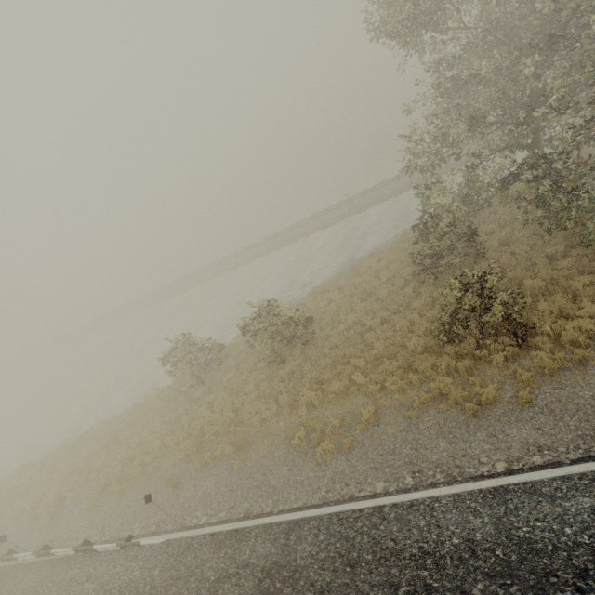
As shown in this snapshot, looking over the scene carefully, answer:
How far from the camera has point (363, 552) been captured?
679 cm

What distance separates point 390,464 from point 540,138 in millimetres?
14912

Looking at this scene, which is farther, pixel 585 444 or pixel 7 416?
pixel 7 416

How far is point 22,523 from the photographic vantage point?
14.0 metres

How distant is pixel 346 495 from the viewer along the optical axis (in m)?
8.18

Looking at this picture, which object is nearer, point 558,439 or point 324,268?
point 558,439

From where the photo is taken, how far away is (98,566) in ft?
32.3

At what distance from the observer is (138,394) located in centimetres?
2038

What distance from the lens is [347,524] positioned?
7438 mm

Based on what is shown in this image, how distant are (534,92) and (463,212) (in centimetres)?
508

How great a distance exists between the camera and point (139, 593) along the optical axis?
8398 mm

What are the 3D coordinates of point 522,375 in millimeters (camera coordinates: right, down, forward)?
(6299, 2169, 8312)

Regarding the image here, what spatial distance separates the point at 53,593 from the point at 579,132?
2266cm

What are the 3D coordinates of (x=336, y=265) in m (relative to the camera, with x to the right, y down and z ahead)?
(2.94, -2.44, 22.66)

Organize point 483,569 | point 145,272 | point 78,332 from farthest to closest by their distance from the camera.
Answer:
point 145,272
point 78,332
point 483,569

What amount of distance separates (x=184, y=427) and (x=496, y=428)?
12.4 meters

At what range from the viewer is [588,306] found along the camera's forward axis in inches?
358

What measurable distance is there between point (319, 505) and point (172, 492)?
6.33 m

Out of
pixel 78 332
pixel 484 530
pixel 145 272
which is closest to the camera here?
pixel 484 530

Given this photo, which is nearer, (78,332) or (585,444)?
(585,444)
